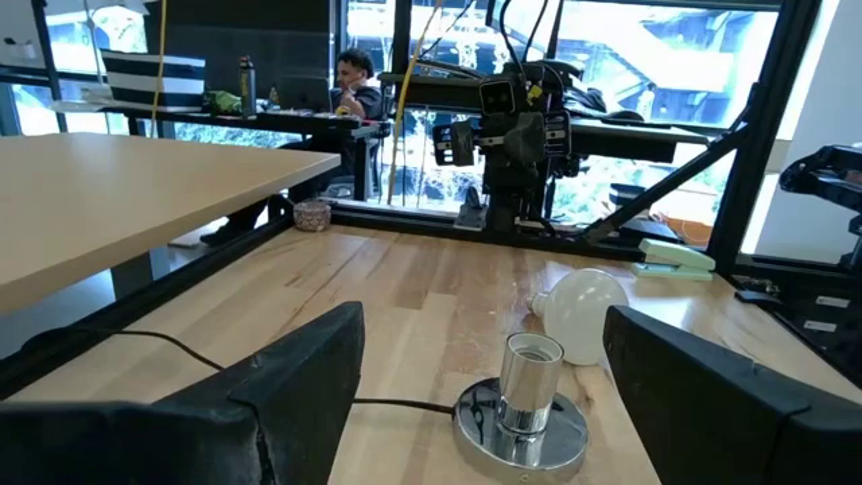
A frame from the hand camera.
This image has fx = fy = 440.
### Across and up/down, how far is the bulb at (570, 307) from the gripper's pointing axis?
Shift 5.1 inches to the right and 6.3 inches down.

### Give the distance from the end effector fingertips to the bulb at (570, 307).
14.8 inches, roughly.

